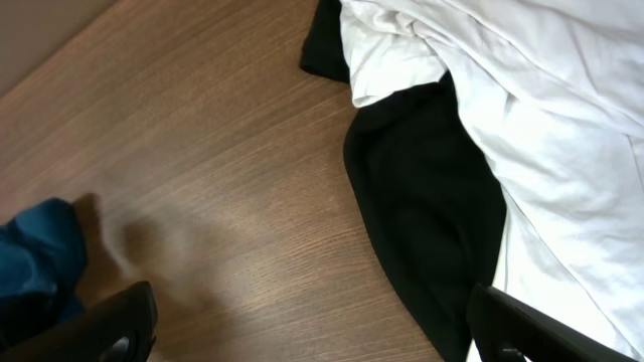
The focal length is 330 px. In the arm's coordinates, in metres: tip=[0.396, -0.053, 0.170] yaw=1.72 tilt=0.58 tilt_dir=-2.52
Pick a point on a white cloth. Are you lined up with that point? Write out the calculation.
White cloth: at (541, 56)
Spot straight below the gripper: (380, 244)
Gap right in the image ≈ 0.110 m
Gap up in the image ≈ 0.128 m
Image right, in the arm's axes = (cos(yaw), sin(yaw)) = (cos(1.72), sin(1.72)) = (-0.149, 0.989)
Image up, in the arm's axes = (-sin(yaw), cos(yaw)) = (-0.989, -0.149)
Move = gap right × image right + gap up × image up = 0.110 × (-0.149, 0.989) + 0.128 × (-0.989, -0.149) = (-0.143, 0.090) m
Goal = tip + move = (0.396, -0.053) + (-0.143, 0.090) = (0.253, 0.037) m
Distance to move = √((-0.143)² + 0.090²) = 0.169 m
Lined up (within 0.02 m)? 0.169 ≥ 0.02, so no
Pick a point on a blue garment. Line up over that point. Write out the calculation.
Blue garment: at (41, 241)
Spot straight below the gripper: (380, 244)
Gap right in the image ≈ -0.334 m
Gap up in the image ≈ -0.008 m
Image right, in the arm's axes = (cos(yaw), sin(yaw)) = (cos(1.72), sin(1.72)) = (-0.149, 0.989)
Image up, in the arm's axes = (-sin(yaw), cos(yaw)) = (-0.989, -0.149)
Move = gap right × image right + gap up × image up = -0.334 × (-0.149, 0.989) + (-0.008) × (-0.989, -0.149) = (0.058, -0.329) m
Goal = tip + move = (0.396, -0.053) + (0.058, -0.329) = (0.454, -0.382) m
Distance to move = √(0.058² + (-0.329)²) = 0.334 m
Lined up before the move (within 0.02 m)? 0.334 ≥ 0.02, so no
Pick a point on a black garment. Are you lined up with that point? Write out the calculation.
Black garment: at (424, 181)
Spot straight below the gripper: (380, 244)
Gap right in the image ≈ 0.032 m
Gap up in the image ≈ 0.047 m
Image right, in the arm's axes = (cos(yaw), sin(yaw)) = (cos(1.72), sin(1.72)) = (-0.149, 0.989)
Image up, in the arm's axes = (-sin(yaw), cos(yaw)) = (-0.989, -0.149)
Move = gap right × image right + gap up × image up = 0.032 × (-0.149, 0.989) + 0.047 × (-0.989, -0.149) = (-0.051, 0.025) m
Goal = tip + move = (0.396, -0.053) + (-0.051, 0.025) = (0.345, -0.028) m
Distance to move = √((-0.051)² + 0.025²) = 0.057 m
Lined up (within 0.02 m)? 0.057 ≥ 0.02, so no
